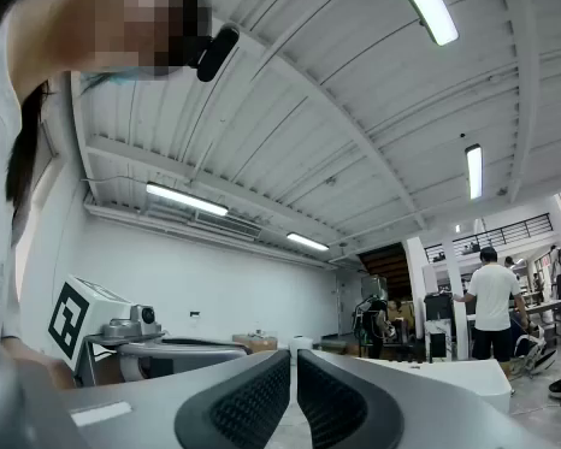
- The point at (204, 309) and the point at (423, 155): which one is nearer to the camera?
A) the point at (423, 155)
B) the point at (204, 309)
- A
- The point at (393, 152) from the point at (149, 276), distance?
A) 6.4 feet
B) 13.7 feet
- B
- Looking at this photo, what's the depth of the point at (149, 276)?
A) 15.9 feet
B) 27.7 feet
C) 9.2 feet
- C
